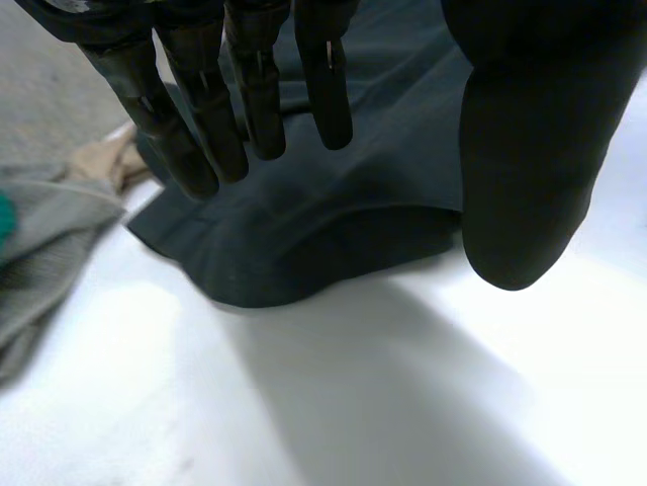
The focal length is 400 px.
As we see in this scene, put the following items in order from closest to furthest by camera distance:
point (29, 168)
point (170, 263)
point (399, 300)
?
point (399, 300), point (170, 263), point (29, 168)

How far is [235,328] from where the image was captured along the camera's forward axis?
0.726ft

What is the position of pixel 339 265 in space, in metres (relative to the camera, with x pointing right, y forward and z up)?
(0.008, 0.217, -0.011)

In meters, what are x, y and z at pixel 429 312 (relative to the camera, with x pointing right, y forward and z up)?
(0.050, 0.188, -0.031)

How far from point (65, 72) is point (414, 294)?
0.602 metres

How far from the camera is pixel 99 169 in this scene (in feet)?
1.306

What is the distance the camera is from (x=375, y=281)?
0.209 metres

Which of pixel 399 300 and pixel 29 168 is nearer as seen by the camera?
pixel 399 300

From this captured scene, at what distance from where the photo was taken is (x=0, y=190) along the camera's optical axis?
331 mm

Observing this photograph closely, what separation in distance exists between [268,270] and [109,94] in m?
0.529

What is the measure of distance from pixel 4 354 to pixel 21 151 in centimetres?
42.4

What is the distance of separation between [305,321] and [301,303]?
0.038 feet

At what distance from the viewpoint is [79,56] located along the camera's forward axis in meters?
0.552

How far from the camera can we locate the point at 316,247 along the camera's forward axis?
0.220 m

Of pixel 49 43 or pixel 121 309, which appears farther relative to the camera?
pixel 49 43

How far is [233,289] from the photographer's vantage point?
0.232 m

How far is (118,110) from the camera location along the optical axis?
1.994 feet

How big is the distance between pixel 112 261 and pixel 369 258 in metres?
0.205

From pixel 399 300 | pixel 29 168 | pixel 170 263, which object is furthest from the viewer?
pixel 29 168

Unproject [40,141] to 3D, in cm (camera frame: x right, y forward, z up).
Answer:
(-41.0, 56.9, 15.2)

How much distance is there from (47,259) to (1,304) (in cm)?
4.4

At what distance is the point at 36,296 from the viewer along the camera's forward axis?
0.290 meters

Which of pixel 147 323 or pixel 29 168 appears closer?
pixel 147 323
